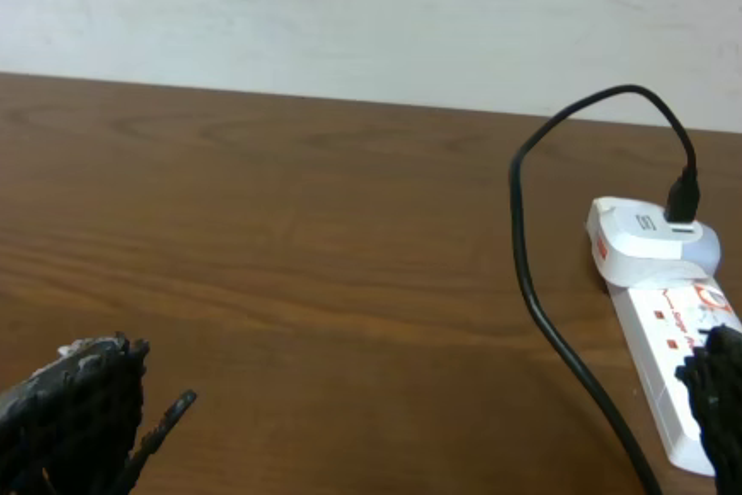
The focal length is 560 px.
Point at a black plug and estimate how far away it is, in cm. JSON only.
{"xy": [681, 205], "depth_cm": 33.6}
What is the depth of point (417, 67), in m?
0.591
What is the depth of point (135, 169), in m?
0.468
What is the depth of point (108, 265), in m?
0.365
